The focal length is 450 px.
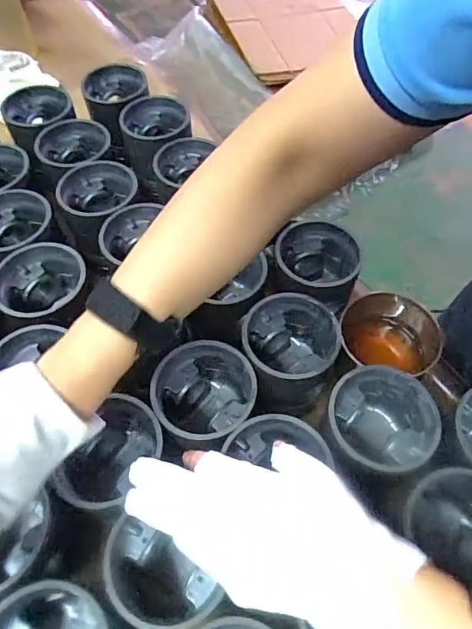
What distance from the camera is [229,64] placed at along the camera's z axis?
7.332 ft

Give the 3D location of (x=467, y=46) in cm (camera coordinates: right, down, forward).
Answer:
(10.7, -12.4, 20.7)

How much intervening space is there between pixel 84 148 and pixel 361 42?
18.52 inches

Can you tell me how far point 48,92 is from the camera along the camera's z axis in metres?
0.637

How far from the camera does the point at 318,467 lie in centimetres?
31.8

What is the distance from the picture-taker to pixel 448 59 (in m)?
0.214

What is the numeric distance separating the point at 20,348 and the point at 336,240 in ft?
1.139

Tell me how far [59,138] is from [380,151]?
470mm

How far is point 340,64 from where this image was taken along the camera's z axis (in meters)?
0.253

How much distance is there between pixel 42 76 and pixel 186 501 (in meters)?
0.860

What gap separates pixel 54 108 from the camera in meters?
0.652

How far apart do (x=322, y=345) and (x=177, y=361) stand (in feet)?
0.528

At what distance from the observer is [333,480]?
30.2 cm

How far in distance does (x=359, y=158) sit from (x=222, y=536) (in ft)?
0.882

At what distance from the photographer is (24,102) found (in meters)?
0.636

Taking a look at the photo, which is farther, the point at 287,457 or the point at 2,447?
the point at 287,457

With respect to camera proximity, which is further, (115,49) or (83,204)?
(115,49)

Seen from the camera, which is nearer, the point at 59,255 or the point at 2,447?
the point at 2,447

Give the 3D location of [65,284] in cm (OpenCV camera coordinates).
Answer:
(-19.5, -3.4, 51.5)

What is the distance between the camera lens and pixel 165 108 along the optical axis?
626 mm

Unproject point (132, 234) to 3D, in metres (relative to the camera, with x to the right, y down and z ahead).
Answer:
(-0.118, -0.092, 0.513)

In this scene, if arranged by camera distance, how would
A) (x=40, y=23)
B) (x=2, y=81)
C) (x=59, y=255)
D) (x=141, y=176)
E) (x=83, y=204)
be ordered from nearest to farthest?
(x=59, y=255), (x=83, y=204), (x=141, y=176), (x=2, y=81), (x=40, y=23)

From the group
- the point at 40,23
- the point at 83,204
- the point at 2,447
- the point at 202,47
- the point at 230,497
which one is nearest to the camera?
the point at 2,447
